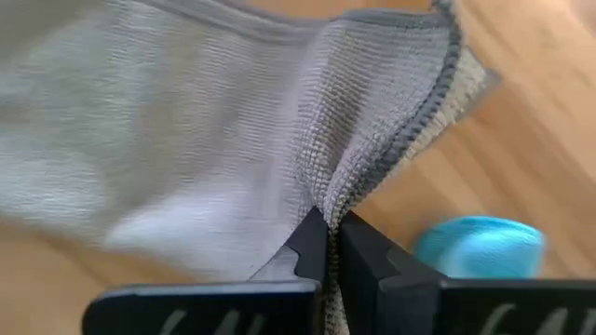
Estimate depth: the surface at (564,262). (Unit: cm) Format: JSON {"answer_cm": 19.7}
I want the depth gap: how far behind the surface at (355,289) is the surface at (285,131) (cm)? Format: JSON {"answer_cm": 9.6}
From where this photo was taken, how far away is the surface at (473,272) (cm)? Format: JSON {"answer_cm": 16.8}
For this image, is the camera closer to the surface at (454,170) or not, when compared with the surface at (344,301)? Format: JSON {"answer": false}
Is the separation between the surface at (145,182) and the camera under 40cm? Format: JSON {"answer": true}
